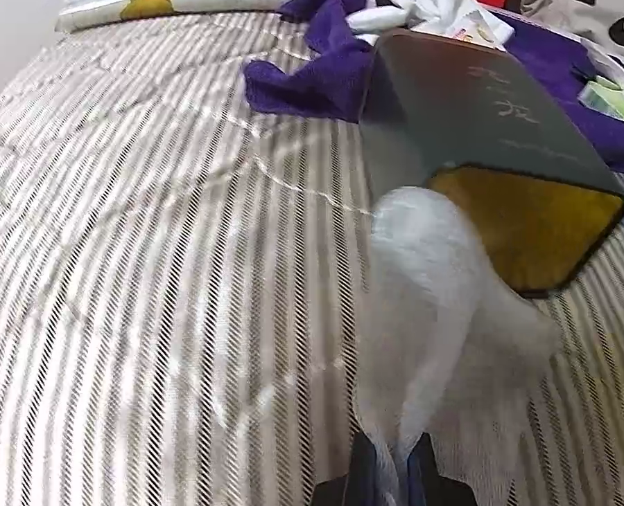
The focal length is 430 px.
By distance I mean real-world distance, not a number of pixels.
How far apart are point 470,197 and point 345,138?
0.390ft

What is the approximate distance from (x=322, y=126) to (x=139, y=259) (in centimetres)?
12.4

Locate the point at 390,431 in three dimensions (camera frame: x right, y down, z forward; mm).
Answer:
(20, 47, 103)

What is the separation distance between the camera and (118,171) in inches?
7.90

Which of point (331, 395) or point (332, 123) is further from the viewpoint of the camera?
point (332, 123)

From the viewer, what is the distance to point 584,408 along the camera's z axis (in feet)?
0.423

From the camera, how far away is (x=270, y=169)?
0.204 metres

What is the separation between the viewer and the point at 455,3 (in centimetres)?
25.8

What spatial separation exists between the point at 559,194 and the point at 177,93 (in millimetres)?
232

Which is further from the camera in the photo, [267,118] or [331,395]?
[267,118]

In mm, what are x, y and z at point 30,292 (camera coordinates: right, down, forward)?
(-119, 9, 151)

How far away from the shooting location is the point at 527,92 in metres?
0.155

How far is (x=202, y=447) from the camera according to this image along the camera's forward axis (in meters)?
0.117

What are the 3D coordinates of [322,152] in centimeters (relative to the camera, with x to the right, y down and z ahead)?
(0.4, -5.2, 21.6)

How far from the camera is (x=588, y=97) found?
293 millimetres

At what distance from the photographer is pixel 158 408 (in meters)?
0.124

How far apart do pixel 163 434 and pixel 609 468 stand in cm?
15.7

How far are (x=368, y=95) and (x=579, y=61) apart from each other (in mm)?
330

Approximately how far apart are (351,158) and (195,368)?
0.427 feet

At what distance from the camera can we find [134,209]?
18.3 cm

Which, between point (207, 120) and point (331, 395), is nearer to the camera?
point (331, 395)

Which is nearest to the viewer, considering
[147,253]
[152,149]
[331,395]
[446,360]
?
[446,360]

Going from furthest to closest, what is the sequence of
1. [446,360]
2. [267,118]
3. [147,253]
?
1. [267,118]
2. [147,253]
3. [446,360]
